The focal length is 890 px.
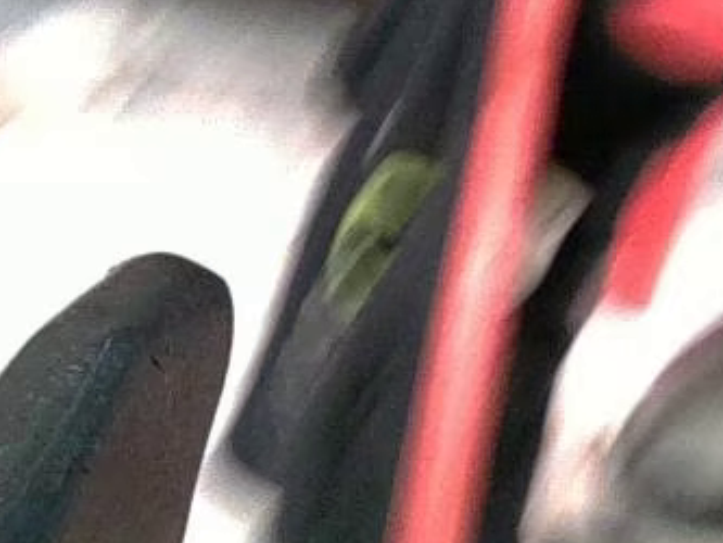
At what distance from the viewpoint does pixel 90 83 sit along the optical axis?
116.4cm

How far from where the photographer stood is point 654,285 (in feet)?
3.05

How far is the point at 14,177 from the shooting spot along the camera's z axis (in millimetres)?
1077

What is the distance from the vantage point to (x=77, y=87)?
3.799 feet

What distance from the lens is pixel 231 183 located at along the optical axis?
3.522ft

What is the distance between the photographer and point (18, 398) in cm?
7.0
